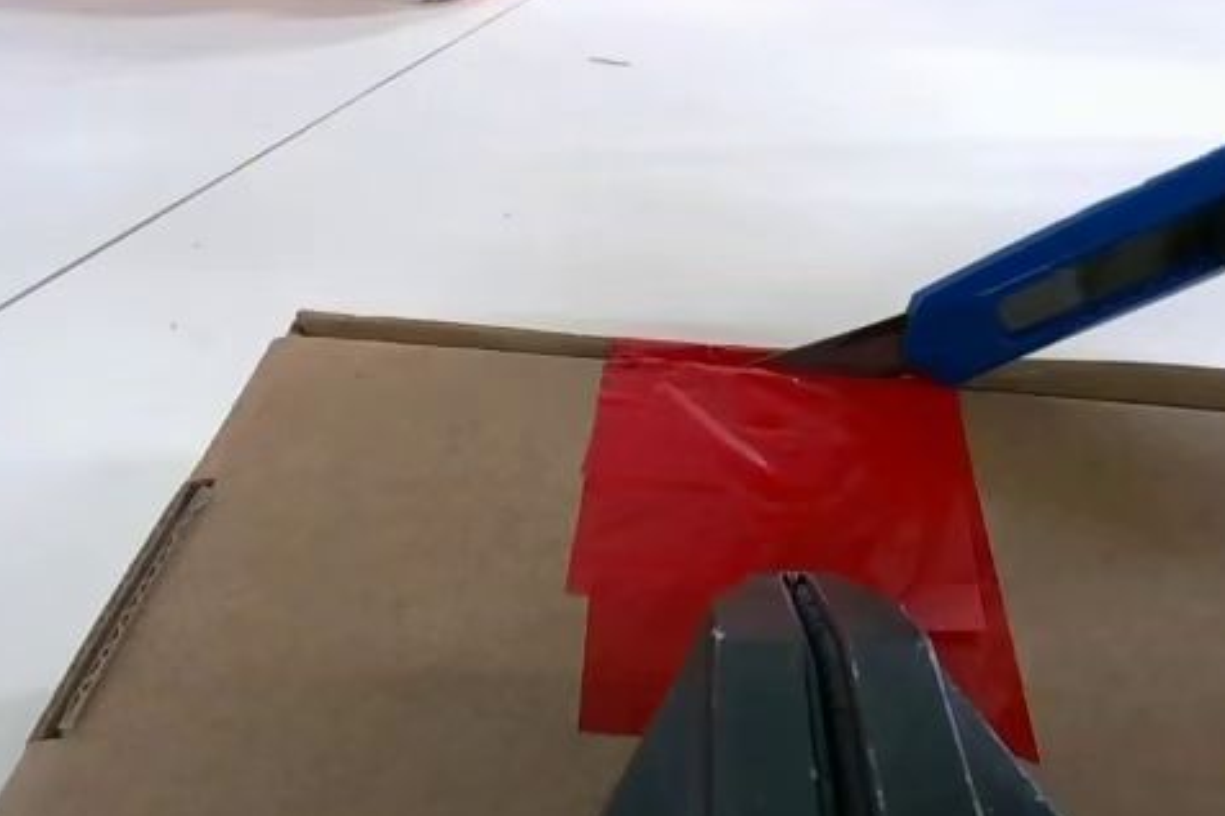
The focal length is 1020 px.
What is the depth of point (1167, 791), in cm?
9.4
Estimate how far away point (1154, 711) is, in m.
0.100
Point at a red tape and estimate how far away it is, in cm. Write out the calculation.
Position in the image: (729, 472)
Endpoints: (578, 534), (991, 559)
Apparent span = √((991 - 578)² + (559 - 534)²) = 414 px
Actual span ≈ 4.6 cm
Distance from the camera = focal length × actual span / apparent span = 1020 × 4.6 / 414 = 11.3 cm
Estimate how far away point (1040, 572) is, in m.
0.112
